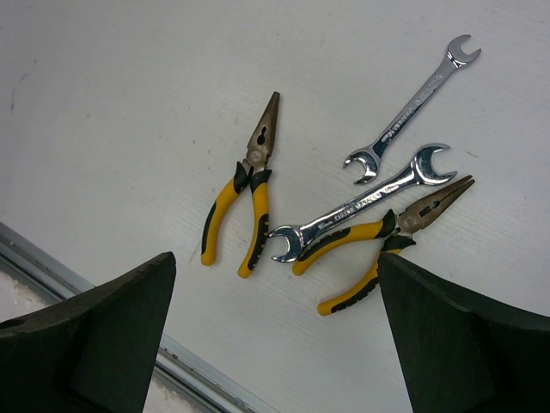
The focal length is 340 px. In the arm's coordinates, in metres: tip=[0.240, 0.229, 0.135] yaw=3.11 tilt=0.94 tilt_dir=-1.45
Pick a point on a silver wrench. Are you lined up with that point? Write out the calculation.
Silver wrench: at (369, 155)
Spot straight below the gripper: (310, 249)
Gap right in the image ≈ 0.052 m
Gap up in the image ≈ 0.078 m
Image right, in the arm's axes = (cos(yaw), sin(yaw)) = (cos(3.11), sin(3.11)) = (-1.000, 0.032)
Image up, in the arm's axes = (-sin(yaw), cos(yaw)) = (-0.032, -1.000)
Move = gap right × image right + gap up × image up = 0.052 × (-1.000, 0.032) + 0.078 × (-0.032, -1.000) = (-0.054, -0.076) m
Goal = tip + move = (0.240, 0.229) + (-0.054, -0.076) = (0.186, 0.153) m
Length of the move = √((-0.054)² + (-0.076)²) = 0.093 m
Lined up (within 0.02 m)? 0.093 ≥ 0.02, so no
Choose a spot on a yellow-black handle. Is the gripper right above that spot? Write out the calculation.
Yellow-black handle: at (259, 181)
Spot straight below the gripper: (310, 249)
Gap right in the image ≈ -0.043 m
Gap up in the image ≈ 0.059 m
Image right, in the arm's axes = (cos(yaw), sin(yaw)) = (cos(3.11), sin(3.11)) = (-1.000, 0.032)
Image up, in the arm's axes = (-sin(yaw), cos(yaw)) = (-0.032, -1.000)
Move = gap right × image right + gap up × image up = -0.043 × (-1.000, 0.032) + 0.059 × (-0.032, -1.000) = (0.041, -0.060) m
Goal = tip + move = (0.240, 0.229) + (0.041, -0.060) = (0.281, 0.169) m
Length of the move = √(0.041² + (-0.060)²) = 0.073 m
Lined up (within 0.02 m)? 0.073 ≥ 0.02, so no
